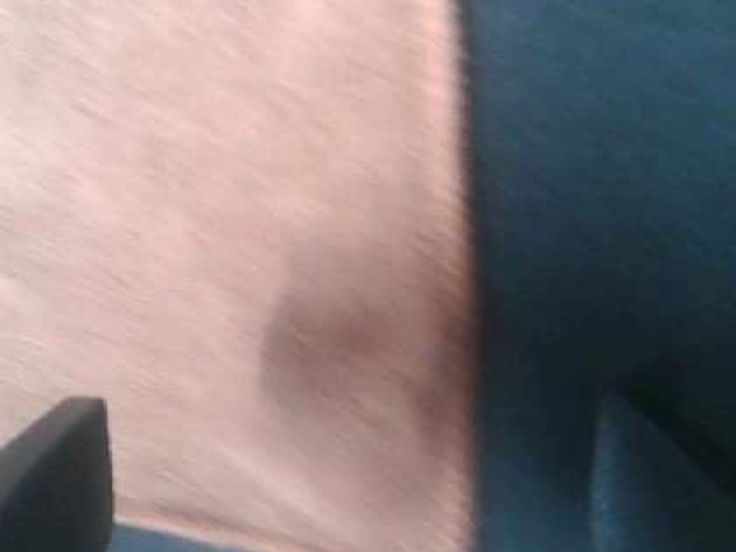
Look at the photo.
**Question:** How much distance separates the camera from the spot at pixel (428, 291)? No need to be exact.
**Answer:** 5in

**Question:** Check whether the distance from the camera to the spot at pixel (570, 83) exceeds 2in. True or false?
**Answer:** true

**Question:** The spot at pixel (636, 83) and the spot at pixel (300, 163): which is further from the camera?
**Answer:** the spot at pixel (300, 163)

